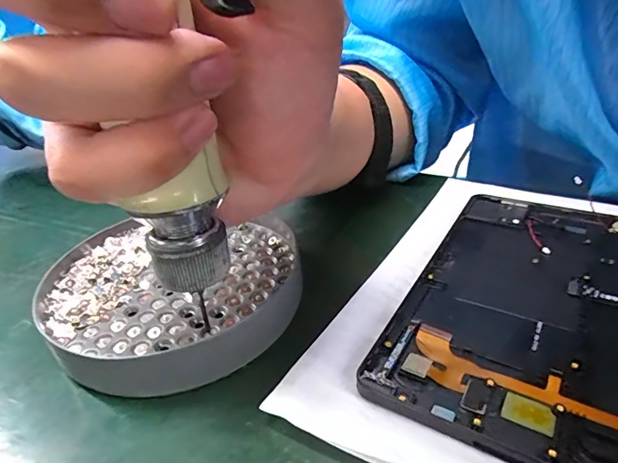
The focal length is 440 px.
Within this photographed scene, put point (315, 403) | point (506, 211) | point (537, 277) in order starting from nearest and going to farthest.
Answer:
1. point (315, 403)
2. point (537, 277)
3. point (506, 211)

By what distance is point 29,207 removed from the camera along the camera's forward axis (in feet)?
1.051

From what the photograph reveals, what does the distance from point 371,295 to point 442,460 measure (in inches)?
3.15

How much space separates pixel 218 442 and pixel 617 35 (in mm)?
261

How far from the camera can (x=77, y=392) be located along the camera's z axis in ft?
0.546

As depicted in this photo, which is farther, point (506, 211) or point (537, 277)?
point (506, 211)

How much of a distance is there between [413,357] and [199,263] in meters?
0.082

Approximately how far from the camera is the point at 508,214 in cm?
23.7

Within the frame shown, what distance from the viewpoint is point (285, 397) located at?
14.5 centimetres

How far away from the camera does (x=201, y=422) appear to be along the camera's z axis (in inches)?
5.94

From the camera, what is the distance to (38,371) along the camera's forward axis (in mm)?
179

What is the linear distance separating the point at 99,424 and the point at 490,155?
337 mm

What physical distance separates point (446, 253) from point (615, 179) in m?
0.106

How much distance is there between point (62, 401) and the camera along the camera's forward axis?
0.164 m

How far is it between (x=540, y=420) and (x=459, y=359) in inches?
1.22

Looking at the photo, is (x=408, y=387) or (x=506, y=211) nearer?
(x=408, y=387)

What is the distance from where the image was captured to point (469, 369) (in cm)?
15.3

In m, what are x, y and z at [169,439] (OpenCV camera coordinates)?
(-0.047, 0.070, 0.146)

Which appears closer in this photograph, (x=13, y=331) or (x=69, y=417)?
(x=69, y=417)

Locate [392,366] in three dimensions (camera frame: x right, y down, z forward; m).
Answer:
(0.030, 0.048, 0.155)

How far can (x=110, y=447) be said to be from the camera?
0.479ft

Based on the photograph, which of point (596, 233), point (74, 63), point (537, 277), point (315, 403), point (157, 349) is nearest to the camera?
point (74, 63)

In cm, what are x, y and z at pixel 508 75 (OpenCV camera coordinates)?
(11.8, -9.2, 25.8)
